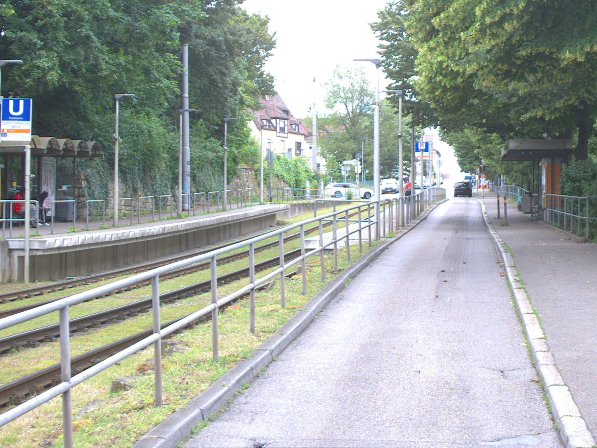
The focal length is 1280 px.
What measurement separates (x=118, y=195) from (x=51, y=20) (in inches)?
335

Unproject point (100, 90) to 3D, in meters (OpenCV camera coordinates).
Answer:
(-6.53, -4.37, 42.20)

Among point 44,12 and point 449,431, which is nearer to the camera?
point 449,431

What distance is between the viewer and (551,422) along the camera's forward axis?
8678 millimetres

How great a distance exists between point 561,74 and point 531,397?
12.3m

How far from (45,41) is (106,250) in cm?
847

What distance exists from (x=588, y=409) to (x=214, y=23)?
44134 millimetres

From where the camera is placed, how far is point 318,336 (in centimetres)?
1378

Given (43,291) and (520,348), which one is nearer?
(520,348)

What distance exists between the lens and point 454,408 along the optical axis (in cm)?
930

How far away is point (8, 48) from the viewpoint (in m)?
40.5

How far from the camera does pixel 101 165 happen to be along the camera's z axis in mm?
46129

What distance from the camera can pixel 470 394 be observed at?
9799 mm

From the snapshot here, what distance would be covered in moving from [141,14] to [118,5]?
30.6ft

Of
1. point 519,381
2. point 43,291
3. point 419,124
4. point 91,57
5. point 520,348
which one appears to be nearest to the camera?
point 519,381

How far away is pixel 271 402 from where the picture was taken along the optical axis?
31.6 feet

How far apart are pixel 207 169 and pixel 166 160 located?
25.0 ft

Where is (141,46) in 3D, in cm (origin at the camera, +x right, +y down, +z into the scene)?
(-554, -623, 4524)

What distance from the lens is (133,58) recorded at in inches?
1697

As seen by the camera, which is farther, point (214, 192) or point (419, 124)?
point (214, 192)

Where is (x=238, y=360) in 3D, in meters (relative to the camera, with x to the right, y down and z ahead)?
(-0.52, 1.18, 11.16)

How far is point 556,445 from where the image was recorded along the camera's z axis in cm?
809

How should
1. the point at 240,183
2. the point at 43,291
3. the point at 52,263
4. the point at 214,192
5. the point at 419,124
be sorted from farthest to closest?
the point at 240,183 → the point at 214,192 → the point at 419,124 → the point at 52,263 → the point at 43,291
